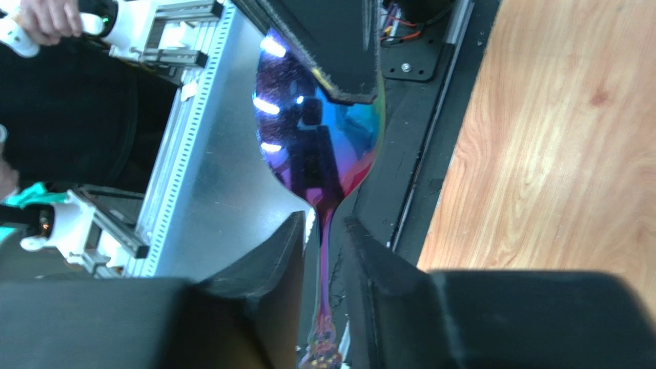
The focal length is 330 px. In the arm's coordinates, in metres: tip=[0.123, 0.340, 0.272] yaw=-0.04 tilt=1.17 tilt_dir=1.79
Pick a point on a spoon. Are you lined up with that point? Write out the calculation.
Spoon: pixel (316, 146)
Spot straight below the gripper: (448, 240)
Gap right in the image ≈ 0.025 m, ignoring height (the point only appears left of the landing spot because of the viewpoint)
Gap up in the image ≈ 0.019 m
Image right, in the arm's axes = (cos(yaw), sin(yaw)) = (cos(-0.04), sin(-0.04)) = (0.999, -0.040)
Image up, in the arm's axes = (-sin(yaw), cos(yaw)) = (0.040, 0.999)
Move = gap right × image right + gap up × image up = 0.025 × (0.999, -0.040) + 0.019 × (0.040, 0.999) = (0.026, 0.018) m
New position = tip + move = (0.123, 0.340) + (0.026, 0.018) = (0.149, 0.358) m
Length of the move = √(0.026² + 0.018²) = 0.032 m
Lined up (within 0.02 m)? 0.032 ≥ 0.02, so no
